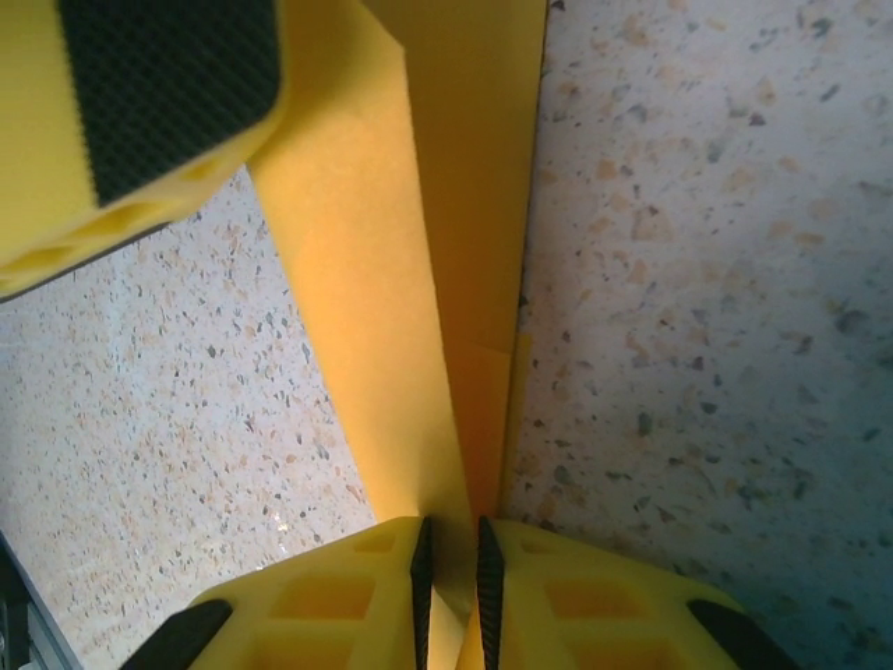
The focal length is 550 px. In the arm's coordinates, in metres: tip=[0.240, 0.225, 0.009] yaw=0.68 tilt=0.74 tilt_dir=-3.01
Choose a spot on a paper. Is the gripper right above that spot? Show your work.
Paper: pixel (419, 251)
Where the gripper would land: (456, 543)
Error right in the picture ~ 0.007 m, after correcting for the viewing angle (in raw pixels, the point is left of the landing spot)
Error up in the picture ~ 0.048 m
Picture right, in the arm's axes = (cos(yaw), sin(yaw)) = (cos(0.68), sin(0.68)) = (0.778, 0.629)
Picture up, in the arm's axes = (-sin(yaw), cos(yaw)) = (-0.629, 0.778)
Move = error right * picture right + error up * picture up = 0.007 * (0.778, 0.629) + 0.048 * (-0.629, 0.778) = (-0.025, 0.042) m
Goal = tip + move = (0.240, 0.225) + (-0.025, 0.042) = (0.215, 0.267) m
Distance to move = sqrt((-0.025)**2 + 0.042**2) = 0.049 m
Lined up (within 0.02 m)? 0.049 >= 0.02, so no
